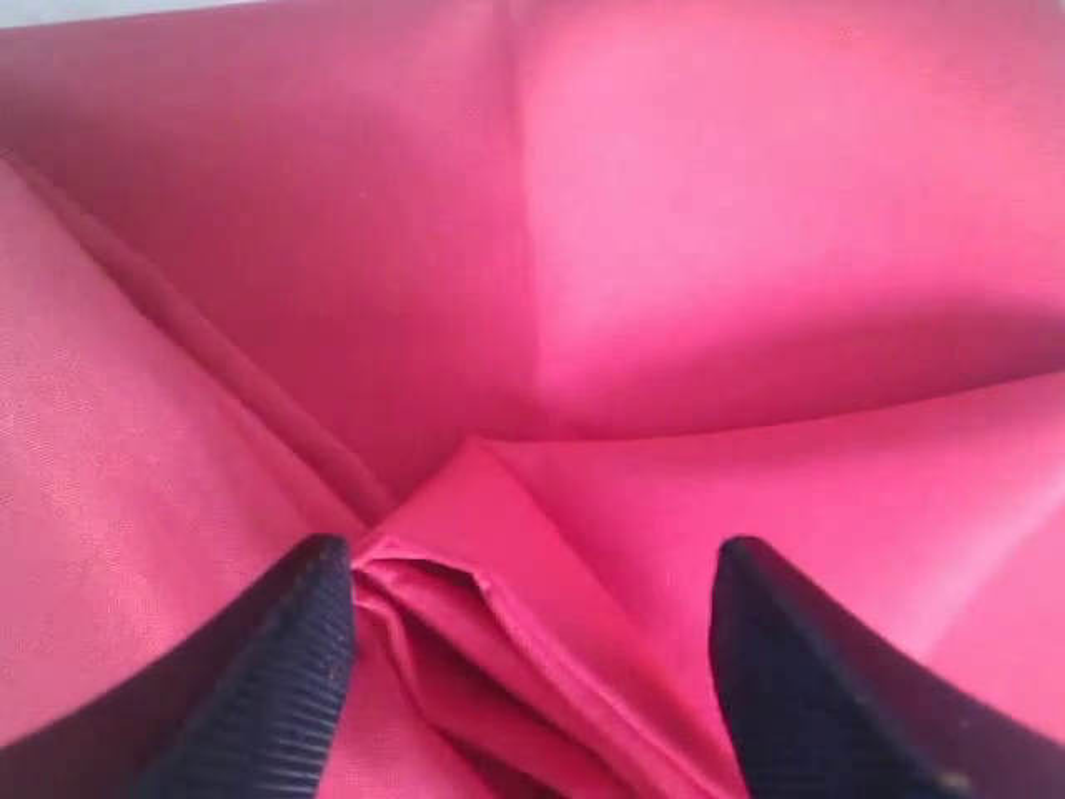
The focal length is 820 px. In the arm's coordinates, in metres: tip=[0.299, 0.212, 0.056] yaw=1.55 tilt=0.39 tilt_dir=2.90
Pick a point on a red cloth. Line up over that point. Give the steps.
Red cloth: at (723, 257)
Where the gripper would land: (503, 522)
Error right in the image ≈ 0.051 m
Error up in the image ≈ 0.062 m
Image right, in the arm's axes = (cos(yaw), sin(yaw)) = (cos(1.55), sin(1.55)) = (0.021, 1.000)
Image up, in the arm's axes = (-sin(yaw), cos(yaw)) = (-1.000, 0.021)
Move = error right × image right + error up × image up = 0.051 × (0.021, 1.000) + 0.062 × (-1.000, 0.021) = (-0.061, 0.052) m
New position = tip + move = (0.299, 0.212) + (-0.061, 0.052) = (0.238, 0.264) m
Distance to move = √((-0.061)² + 0.052²) = 0.080 m
Lined up before moving (within 0.02 m)? 0.080 ≥ 0.02, so no
